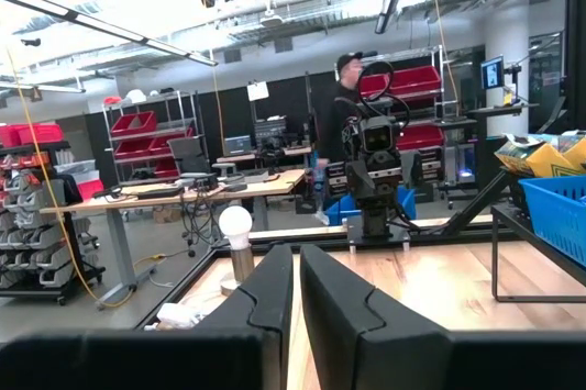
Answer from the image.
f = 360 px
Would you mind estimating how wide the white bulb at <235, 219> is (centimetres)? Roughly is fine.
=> 5 centimetres
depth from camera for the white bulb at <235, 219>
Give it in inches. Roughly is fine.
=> 25 inches
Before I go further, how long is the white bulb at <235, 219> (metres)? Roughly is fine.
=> 0.08 metres
